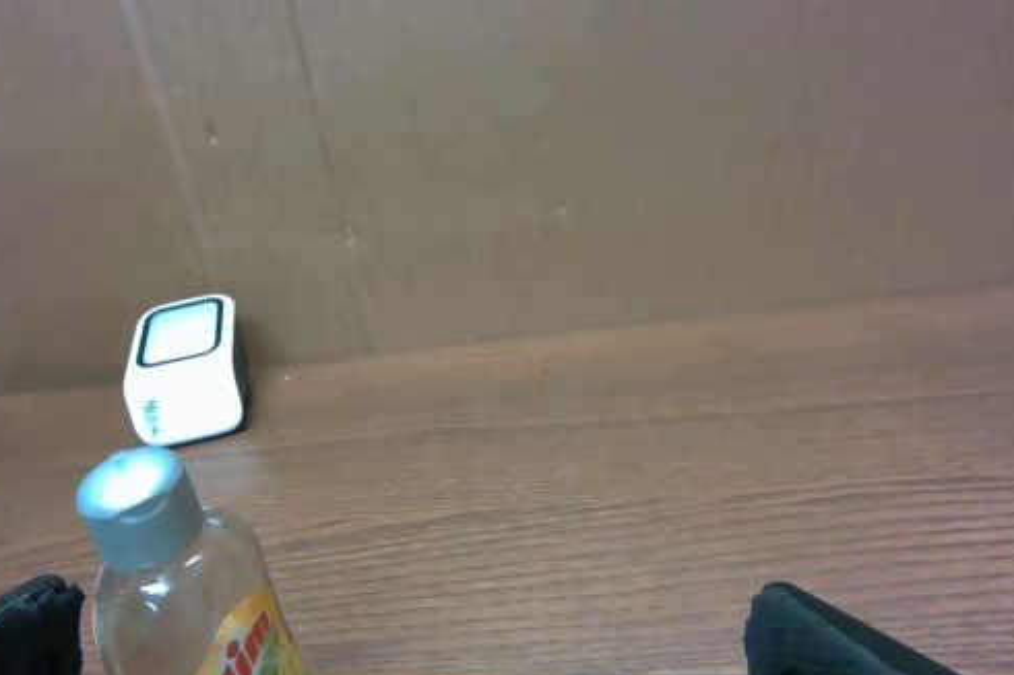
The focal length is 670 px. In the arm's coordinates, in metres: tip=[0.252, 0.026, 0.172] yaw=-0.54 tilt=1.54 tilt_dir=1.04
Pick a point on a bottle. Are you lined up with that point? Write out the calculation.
Bottle: pixel (197, 622)
Spot straight below the gripper: below the picture
Offset right in the picture: about -0.083 m
Offset up in the picture: about 0.074 m
Picture right, in the arm's axes = (cos(yaw), sin(yaw)) = (cos(-0.54), sin(-0.54)) = (0.858, -0.514)
Picture up, in the arm's axes = (-sin(yaw), cos(yaw)) = (0.514, 0.858)
Move = offset right * picture right + offset up * picture up = -0.083 * (0.858, -0.514) + 0.074 * (0.514, 0.858) = (-0.033, 0.106) m
New position = tip + move = (0.252, 0.026) + (-0.033, 0.106) = (0.219, 0.132) m
Distance to move = sqrt((-0.033)^2 + 0.106^2) = 0.111 m
Lined up (within 0.02 m)? 0.111 >= 0.02, so no
